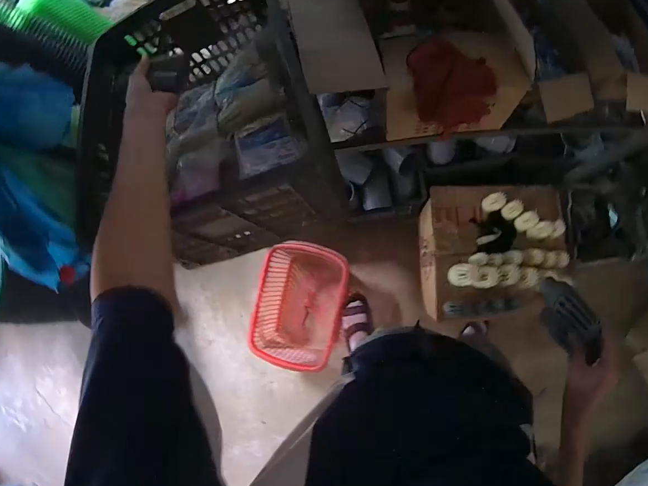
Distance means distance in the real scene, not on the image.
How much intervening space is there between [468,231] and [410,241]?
0.477 meters

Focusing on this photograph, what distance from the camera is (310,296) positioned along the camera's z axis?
1.415 meters

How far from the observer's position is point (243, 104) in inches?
22.87

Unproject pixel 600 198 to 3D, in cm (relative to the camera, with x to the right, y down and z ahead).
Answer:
(107.1, -16.5, 98.3)

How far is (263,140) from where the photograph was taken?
1.849ft

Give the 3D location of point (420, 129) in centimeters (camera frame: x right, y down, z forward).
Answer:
(17.2, -19.9, 56.3)

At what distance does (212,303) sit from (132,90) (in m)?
1.232

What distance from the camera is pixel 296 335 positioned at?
140.5 centimetres

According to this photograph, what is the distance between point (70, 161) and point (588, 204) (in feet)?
5.024

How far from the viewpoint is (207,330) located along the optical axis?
1.470 meters

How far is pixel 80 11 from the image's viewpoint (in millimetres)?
880

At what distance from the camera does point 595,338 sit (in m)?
0.345

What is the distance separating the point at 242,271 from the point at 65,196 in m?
1.143

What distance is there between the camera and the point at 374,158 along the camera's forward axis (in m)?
0.996

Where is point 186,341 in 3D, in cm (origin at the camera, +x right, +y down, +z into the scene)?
(-63.5, 46.0, 145.2)

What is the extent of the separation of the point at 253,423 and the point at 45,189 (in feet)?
4.315

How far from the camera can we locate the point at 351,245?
146.9 cm

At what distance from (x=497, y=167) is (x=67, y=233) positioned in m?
1.182
